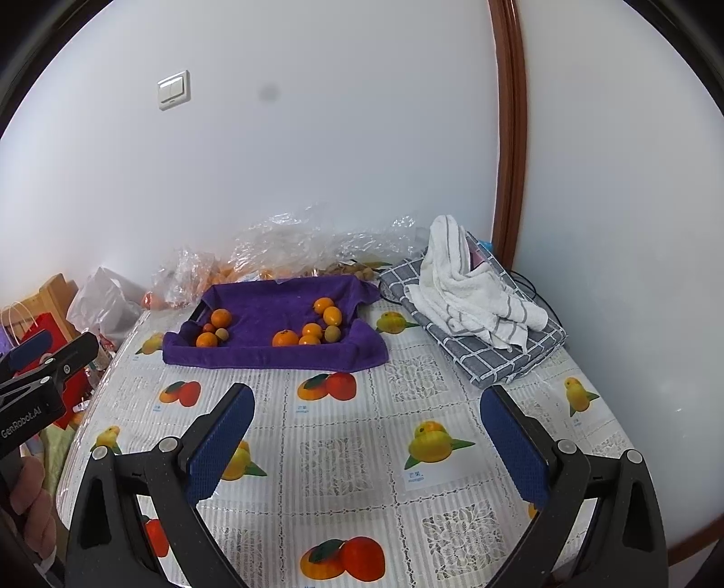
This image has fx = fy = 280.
From where the picture was taken, pixel (567, 197) is about 433 millimetres away.
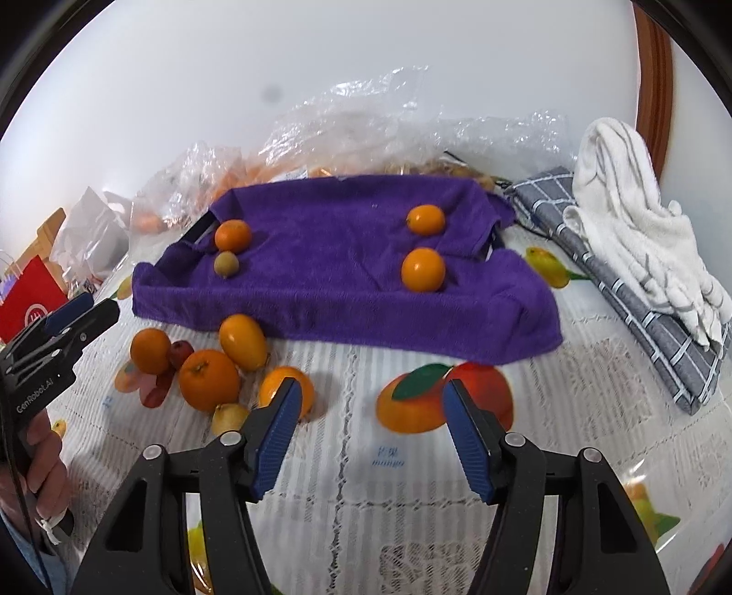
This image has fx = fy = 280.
From where the picture was taken, pixel (194, 195) is about 324 millimetres away.
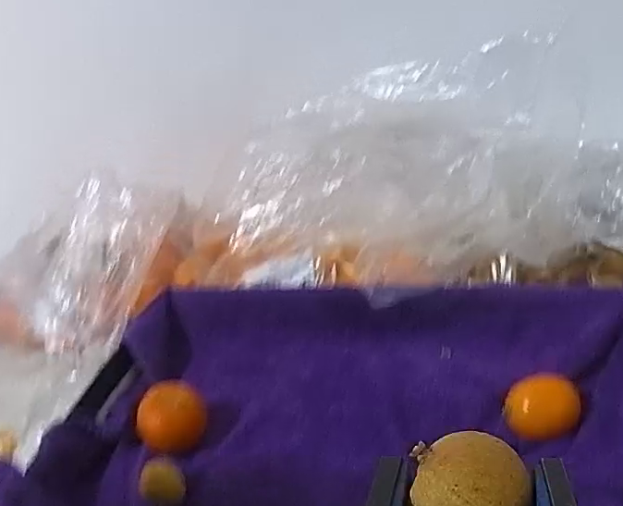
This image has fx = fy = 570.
From where the picture was taken, pixel (90, 410) is about 324 millimetres away.
